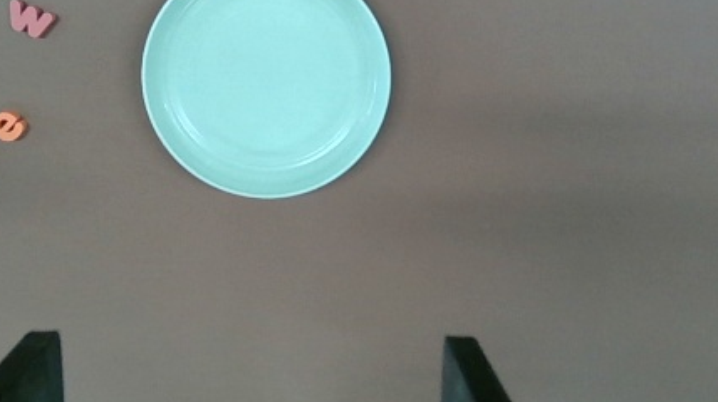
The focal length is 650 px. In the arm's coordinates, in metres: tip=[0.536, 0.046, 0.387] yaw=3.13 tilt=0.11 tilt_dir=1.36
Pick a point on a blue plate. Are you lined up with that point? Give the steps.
Blue plate: at (265, 71)
Where the gripper would land: (293, 84)
Offset right in the picture ≈ -0.022 m
Offset up in the picture ≈ 0.012 m
Picture right, in the arm's axes = (cos(yaw), sin(yaw)) = (cos(3.13), sin(3.13)) = (-1.000, 0.012)
Picture up, in the arm's axes = (-sin(yaw), cos(yaw)) = (-0.012, -1.000)
Move = offset right × picture right + offset up × picture up = -0.022 × (-1.000, 0.012) + 0.012 × (-0.012, -1.000) = (0.022, -0.012) m
Goal = tip + move = (0.536, 0.046) + (0.022, -0.012) = (0.558, 0.034) m
Distance to move = √(0.022² + (-0.012)²) = 0.025 m
Lined up (within 0.02 m)? 0.025 ≥ 0.02, so no
